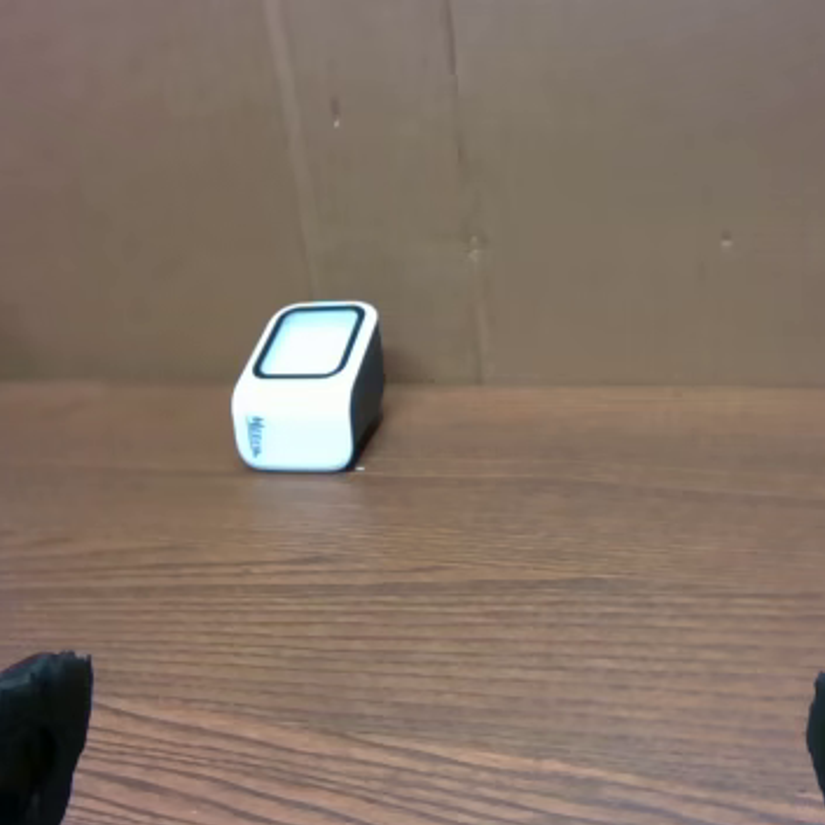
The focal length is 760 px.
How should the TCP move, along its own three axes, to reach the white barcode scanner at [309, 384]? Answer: Left by 101 millimetres / down by 126 millimetres / forward by 415 millimetres
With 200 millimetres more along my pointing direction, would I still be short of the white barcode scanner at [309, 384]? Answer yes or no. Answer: Yes
